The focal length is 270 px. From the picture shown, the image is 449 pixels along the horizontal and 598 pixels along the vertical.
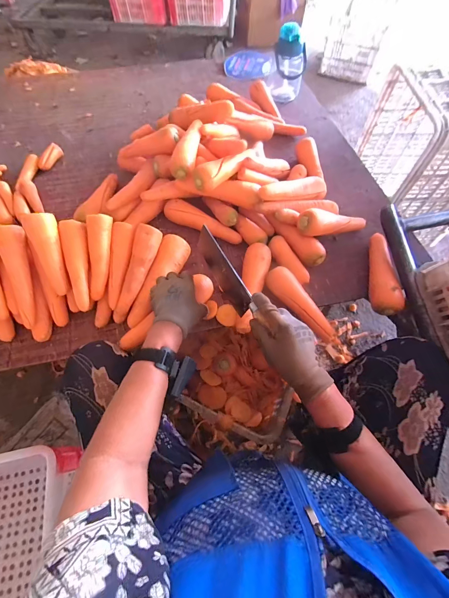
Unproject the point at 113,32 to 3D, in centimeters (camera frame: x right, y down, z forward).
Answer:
(-70.1, -168.7, 169.3)

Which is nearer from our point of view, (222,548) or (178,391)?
(222,548)

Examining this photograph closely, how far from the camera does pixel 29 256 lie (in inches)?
20.68

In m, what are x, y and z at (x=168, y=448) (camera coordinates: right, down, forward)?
(-0.092, 0.246, 0.441)

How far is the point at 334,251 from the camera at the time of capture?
652mm

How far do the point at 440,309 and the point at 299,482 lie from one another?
16.59 inches

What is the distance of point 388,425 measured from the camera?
41.7 centimetres

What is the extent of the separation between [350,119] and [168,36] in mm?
1274

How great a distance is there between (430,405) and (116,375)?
0.50 metres

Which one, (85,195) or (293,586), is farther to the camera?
(85,195)

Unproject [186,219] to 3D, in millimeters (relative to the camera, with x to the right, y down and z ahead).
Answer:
(-92, -195, 657)

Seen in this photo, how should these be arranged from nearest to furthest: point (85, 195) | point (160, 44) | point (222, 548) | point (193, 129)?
point (222, 548)
point (193, 129)
point (85, 195)
point (160, 44)

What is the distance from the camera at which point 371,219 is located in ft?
2.28

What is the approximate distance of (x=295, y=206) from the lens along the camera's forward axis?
24.85 inches

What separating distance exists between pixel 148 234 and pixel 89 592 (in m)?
0.50

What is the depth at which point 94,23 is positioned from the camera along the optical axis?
1.95 meters

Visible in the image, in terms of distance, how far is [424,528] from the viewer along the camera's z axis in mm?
309

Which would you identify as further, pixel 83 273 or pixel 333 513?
pixel 83 273

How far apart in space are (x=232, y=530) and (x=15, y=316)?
0.53 m

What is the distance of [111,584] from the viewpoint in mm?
189

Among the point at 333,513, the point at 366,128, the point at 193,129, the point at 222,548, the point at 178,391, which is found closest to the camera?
the point at 222,548

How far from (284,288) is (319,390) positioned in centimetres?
23.7

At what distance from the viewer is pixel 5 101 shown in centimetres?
93.9
